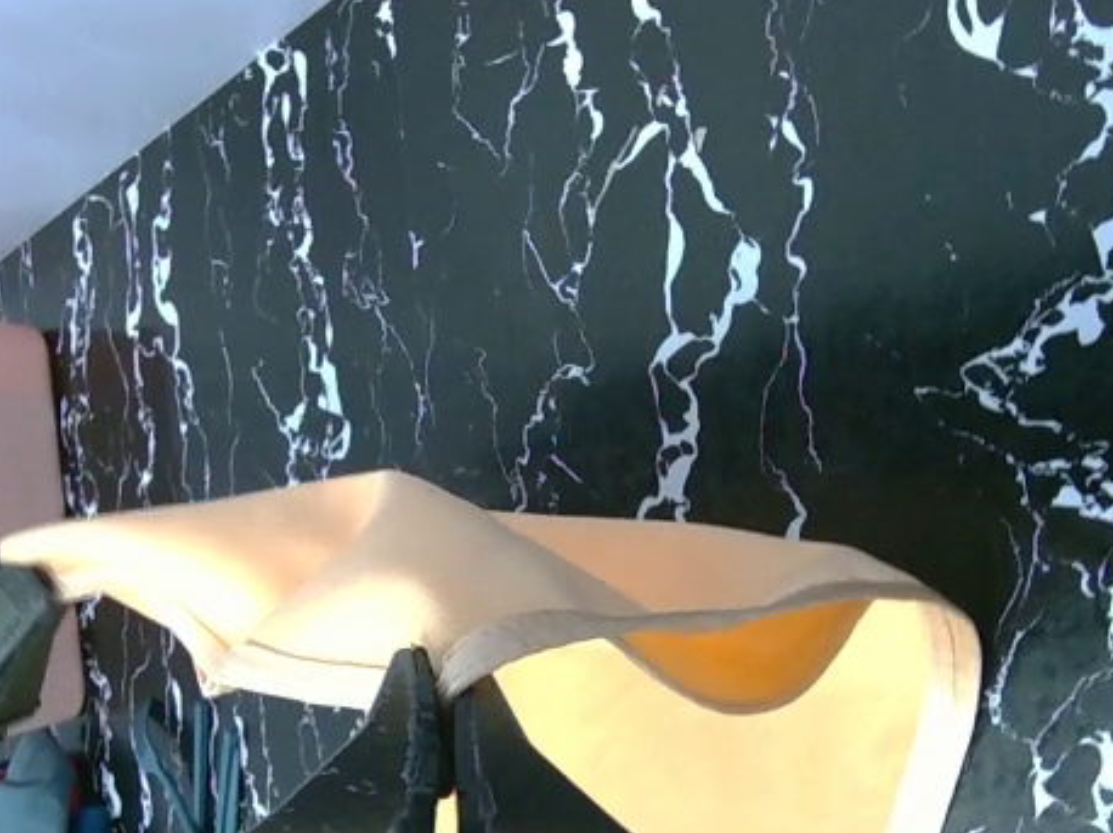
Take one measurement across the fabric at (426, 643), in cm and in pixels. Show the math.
True size ~ 26.8 cm
Edge pixels: (57, 582), (967, 734)
Apparent size = sqrt((967 - 57)**2 + (734 - 582)**2) = 923 px
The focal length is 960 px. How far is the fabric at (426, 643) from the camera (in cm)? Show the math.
Distance from the camera = focal length * true size / apparent size = 960 * 26.8 / 923 = 27.9 cm
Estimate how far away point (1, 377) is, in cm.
65.7
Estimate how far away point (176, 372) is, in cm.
56.4
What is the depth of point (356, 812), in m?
0.086
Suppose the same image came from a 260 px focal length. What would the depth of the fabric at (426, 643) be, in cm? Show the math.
Distance from the camera = focal length * true size / apparent size = 260 * 26.8 / 923 = 7.5 cm
